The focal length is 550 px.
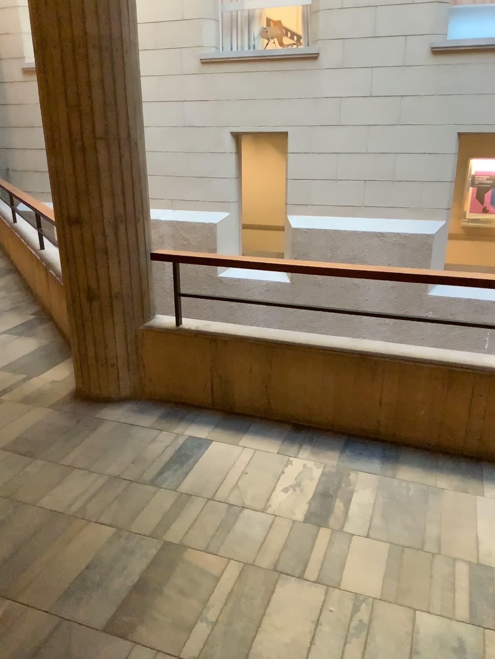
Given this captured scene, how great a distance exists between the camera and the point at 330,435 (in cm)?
301

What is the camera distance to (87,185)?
2934mm

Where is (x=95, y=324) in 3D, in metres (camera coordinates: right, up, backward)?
(-0.87, -0.01, -3.17)

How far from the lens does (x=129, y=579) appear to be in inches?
80.3

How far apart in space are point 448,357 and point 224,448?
1234 millimetres

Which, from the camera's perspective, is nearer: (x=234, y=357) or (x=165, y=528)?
(x=165, y=528)

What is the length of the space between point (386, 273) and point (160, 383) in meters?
1.51

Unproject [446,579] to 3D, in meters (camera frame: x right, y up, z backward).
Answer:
(0.74, -0.96, -2.04)

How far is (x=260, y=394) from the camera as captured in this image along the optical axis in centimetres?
315

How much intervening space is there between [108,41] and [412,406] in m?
2.42

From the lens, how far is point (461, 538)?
7.34ft

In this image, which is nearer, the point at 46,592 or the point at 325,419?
the point at 46,592

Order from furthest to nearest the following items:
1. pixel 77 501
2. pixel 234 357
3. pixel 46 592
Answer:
pixel 234 357 → pixel 77 501 → pixel 46 592

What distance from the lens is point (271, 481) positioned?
8.57 feet

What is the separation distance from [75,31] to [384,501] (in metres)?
2.69

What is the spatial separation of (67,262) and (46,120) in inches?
30.3

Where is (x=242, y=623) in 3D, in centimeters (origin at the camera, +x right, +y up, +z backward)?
(-1, -102, -185)

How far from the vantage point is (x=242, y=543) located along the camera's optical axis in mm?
2219

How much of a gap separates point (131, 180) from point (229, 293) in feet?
2.73

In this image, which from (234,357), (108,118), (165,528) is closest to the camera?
(165,528)

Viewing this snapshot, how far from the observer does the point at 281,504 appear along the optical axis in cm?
245

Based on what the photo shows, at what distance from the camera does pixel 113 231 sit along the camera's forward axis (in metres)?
3.04

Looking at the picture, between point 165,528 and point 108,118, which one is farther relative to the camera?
point 108,118
